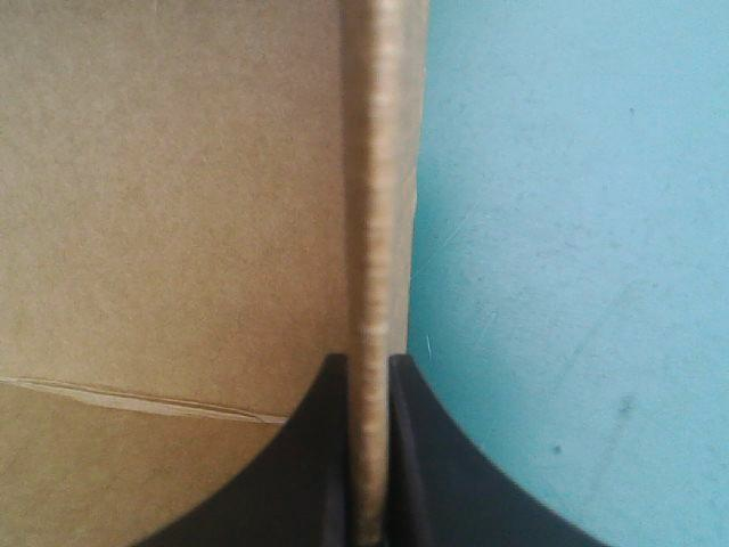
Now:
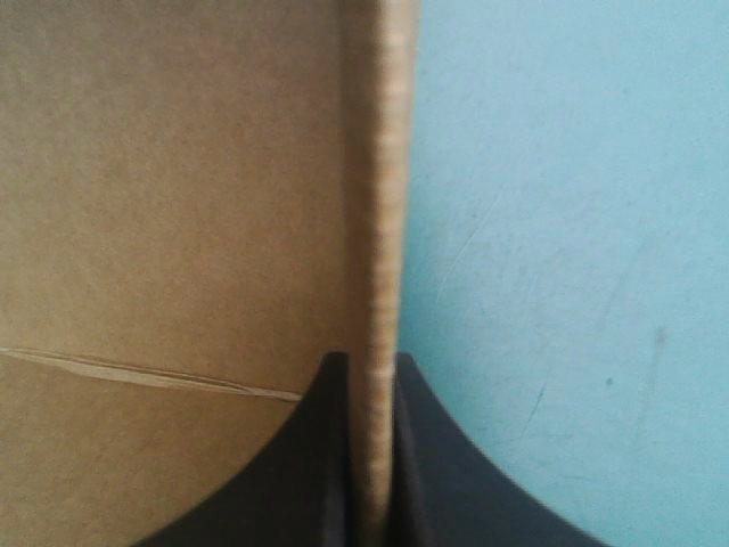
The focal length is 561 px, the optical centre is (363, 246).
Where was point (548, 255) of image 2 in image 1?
[510, 294]
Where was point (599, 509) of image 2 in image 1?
out of view
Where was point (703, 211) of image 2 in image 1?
[698, 269]
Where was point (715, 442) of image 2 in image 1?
[672, 541]
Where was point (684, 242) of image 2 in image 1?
[670, 301]
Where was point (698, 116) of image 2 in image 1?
[709, 160]
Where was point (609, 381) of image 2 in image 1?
[557, 449]
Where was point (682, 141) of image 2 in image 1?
[686, 186]
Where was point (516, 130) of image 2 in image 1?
[496, 149]
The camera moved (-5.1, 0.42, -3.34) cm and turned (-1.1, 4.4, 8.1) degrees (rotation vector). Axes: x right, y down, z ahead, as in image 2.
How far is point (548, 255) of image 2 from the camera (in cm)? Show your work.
In image 1: (510, 294)
Lens distortion: small
Without the rotation = (510, 294) rotated by (1.1, -4.4, -8.1) degrees = (469, 265)
Shift in x = 469 - 548 = -79 px
Pixels from centre = 469 - 363 = 106 px
Depth = (focal length * move right - pixels from centre * move ahead) / shift = (561 * (-5.1) - 106 * (-3.34)) / (-79) = (-2861.1 - (-354.04)) / (-79) = -2507.06 / (-79) = 31.7 cm
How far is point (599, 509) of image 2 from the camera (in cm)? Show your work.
In image 1: out of view, so can't triangulate
Estimated depth ≈ 30.0 cm
